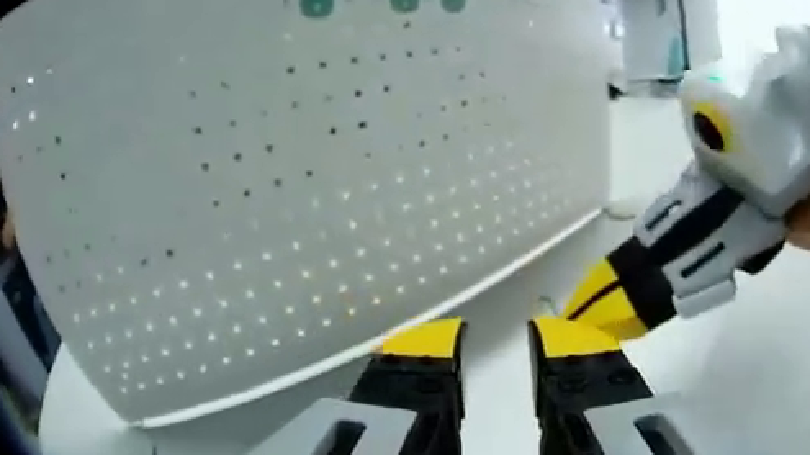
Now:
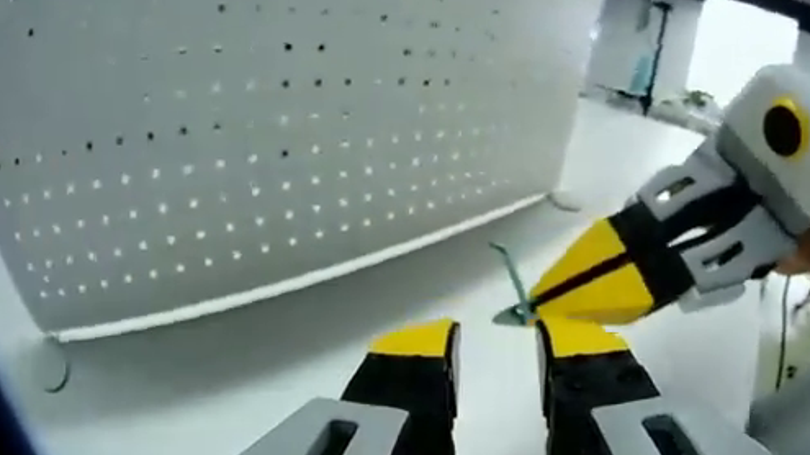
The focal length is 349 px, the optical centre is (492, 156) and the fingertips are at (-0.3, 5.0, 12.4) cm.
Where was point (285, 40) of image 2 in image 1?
[297, 134]
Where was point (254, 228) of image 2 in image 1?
[312, 306]
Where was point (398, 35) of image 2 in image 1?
[404, 100]
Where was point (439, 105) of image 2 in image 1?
[465, 155]
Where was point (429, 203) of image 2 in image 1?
[480, 248]
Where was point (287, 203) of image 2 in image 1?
[338, 278]
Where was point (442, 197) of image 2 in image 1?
[492, 239]
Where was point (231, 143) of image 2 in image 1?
[273, 235]
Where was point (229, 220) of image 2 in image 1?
[287, 302]
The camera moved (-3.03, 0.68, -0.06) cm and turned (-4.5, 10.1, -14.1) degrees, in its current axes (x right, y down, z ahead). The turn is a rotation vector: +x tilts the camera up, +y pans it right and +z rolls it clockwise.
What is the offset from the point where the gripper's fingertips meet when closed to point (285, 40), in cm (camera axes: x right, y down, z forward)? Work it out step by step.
In image 1: (297, 134)
Lens distortion: too large to triangulate
Depth ≈ 19.7 cm
Right of the camera ≈ -14.0 cm
Down from the camera ≈ -7.9 cm
From the fingertips = (right, down, depth) − fingertips = (-14.0, -7.9, 19.7) − (-0.3, 5.0, 12.4) = (-13.7, -12.9, 7.3) cm
Between the fingers? no
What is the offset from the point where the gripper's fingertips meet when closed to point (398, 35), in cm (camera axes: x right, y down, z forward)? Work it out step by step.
In image 1: (404, 100)
Lens distortion: too large to triangulate
Depth ≈ 26.4 cm
Right of the camera ≈ -7.6 cm
Down from the camera ≈ -9.9 cm
From the fingertips = (right, down, depth) − fingertips = (-7.6, -9.9, 26.4) − (-0.3, 5.0, 12.4) = (-7.3, -14.9, 14.0) cm
Between the fingers? no
